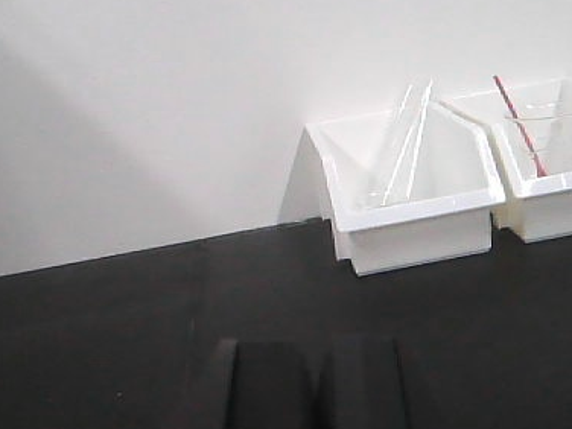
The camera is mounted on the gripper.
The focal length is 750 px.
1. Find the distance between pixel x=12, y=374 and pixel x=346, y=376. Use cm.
about 57.5 centimeters
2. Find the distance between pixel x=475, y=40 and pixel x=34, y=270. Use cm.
about 56.5 centimeters
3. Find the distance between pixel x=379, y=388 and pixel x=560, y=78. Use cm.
about 84.3 centimeters
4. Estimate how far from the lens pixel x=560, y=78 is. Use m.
about 0.863 meters
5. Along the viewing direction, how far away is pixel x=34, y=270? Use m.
about 0.870 meters
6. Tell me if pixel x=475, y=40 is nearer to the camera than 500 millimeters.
no
